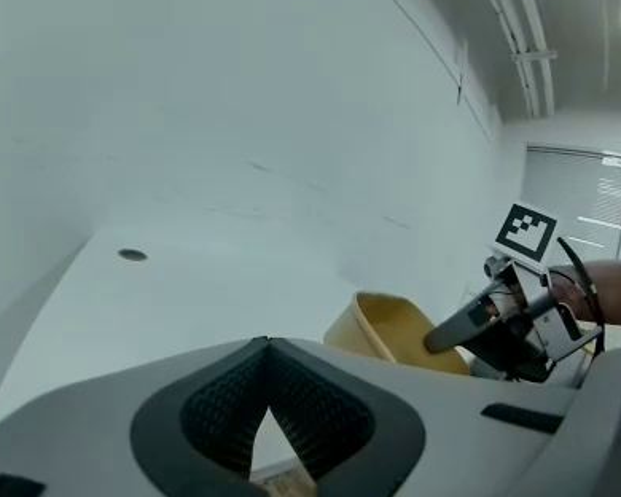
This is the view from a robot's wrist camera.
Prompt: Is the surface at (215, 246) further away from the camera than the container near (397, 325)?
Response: Yes.

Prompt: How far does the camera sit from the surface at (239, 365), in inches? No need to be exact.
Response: From where the picture was taken, the surface at (239, 365) is about 3 in away.

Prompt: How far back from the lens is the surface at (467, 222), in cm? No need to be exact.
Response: In this image, the depth of the surface at (467, 222) is roughly 205 cm.

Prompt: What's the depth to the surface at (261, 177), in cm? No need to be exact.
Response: The camera is separated from the surface at (261, 177) by 75 cm.

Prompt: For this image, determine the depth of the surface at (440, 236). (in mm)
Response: From the viewpoint of this photo, the surface at (440, 236) is 1719 mm away.

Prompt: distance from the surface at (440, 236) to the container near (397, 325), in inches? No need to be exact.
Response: The estimated distance from the container near (397, 325) to the surface at (440, 236) is 66 in.

